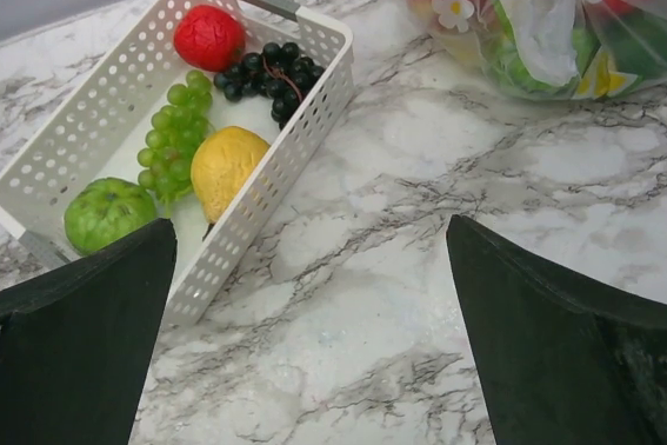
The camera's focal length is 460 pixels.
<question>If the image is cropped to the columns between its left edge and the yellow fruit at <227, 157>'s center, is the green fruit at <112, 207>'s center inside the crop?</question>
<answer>yes</answer>
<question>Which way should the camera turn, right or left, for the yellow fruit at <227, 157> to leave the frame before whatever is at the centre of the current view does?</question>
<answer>right</answer>
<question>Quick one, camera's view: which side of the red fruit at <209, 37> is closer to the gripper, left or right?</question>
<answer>right</answer>
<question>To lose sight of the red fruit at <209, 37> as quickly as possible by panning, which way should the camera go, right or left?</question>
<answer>right</answer>
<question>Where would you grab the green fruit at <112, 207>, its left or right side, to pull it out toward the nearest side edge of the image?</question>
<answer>left</answer>
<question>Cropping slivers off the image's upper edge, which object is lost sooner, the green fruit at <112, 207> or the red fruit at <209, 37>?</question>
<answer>the red fruit</answer>
